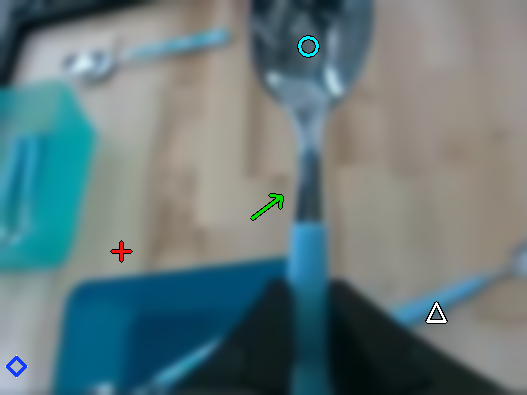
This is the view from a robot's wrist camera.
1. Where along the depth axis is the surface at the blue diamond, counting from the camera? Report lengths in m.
0.393
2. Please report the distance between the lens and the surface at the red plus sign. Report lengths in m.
0.422
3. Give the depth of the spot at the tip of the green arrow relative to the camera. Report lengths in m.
0.405
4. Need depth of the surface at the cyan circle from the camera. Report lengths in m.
0.107
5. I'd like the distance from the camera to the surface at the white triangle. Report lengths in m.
0.325
